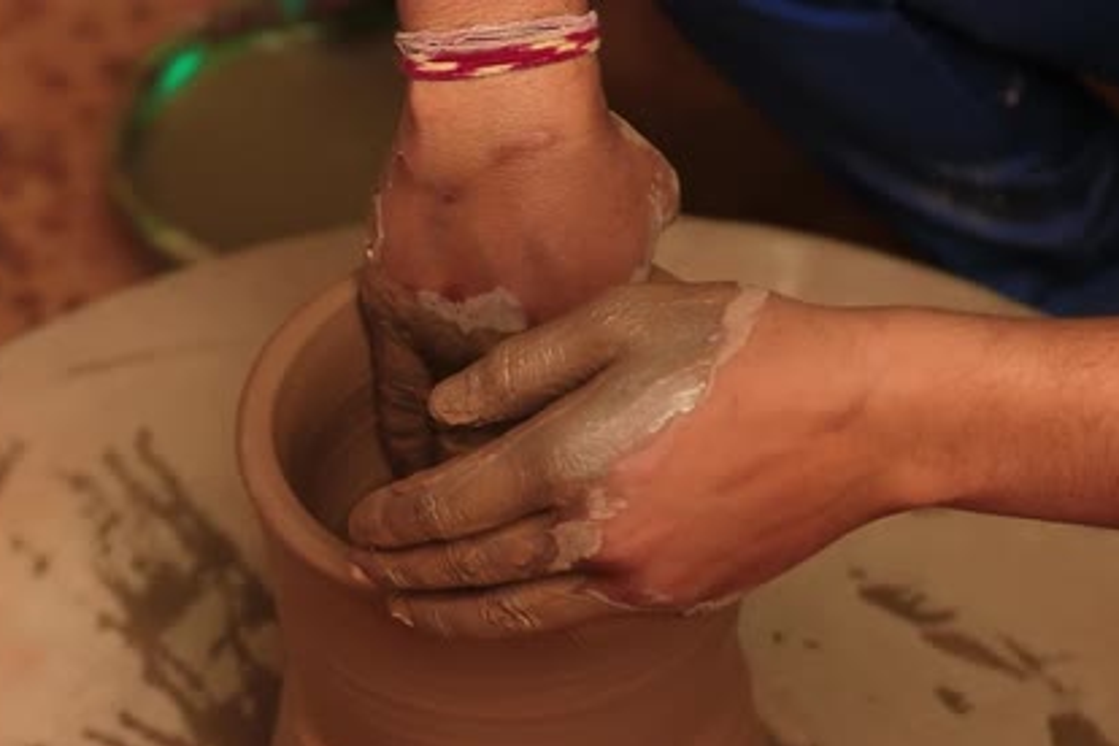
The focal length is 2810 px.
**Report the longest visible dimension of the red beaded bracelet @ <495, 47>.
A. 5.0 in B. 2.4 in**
B. 2.4 in

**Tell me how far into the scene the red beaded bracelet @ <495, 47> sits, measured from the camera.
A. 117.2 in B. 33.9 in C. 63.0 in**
B. 33.9 in

